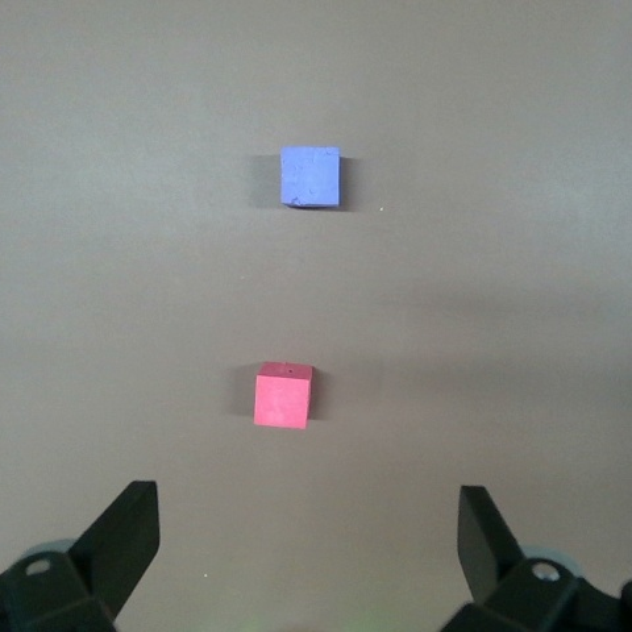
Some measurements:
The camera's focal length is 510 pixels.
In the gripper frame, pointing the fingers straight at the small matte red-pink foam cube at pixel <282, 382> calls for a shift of 6 centimeters left and 4 centimeters down.
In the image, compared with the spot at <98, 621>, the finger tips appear higher.
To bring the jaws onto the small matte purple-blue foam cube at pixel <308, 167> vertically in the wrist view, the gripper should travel 19 centimeters up.
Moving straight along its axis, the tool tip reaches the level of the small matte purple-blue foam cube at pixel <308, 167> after 39 centimeters.
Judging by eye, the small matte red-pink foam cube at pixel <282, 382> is 58 centimeters from the camera.
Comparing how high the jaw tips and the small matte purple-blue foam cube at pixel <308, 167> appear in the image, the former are lower.
